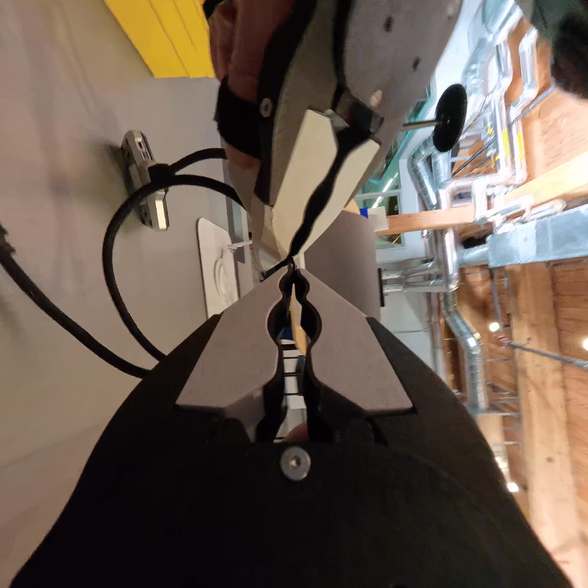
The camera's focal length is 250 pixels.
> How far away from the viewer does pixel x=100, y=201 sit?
0.24 metres.
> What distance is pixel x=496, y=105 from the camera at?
2.52 metres.
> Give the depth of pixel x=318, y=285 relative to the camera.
0.11 metres.
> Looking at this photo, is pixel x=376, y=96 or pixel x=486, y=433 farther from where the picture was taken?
Pixel x=486, y=433.
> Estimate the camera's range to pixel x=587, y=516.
2.60 metres.
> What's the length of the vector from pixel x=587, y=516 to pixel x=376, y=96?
4.64 metres.
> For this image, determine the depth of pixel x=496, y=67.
2.51 metres.
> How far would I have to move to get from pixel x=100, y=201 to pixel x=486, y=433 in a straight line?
4.12 metres.
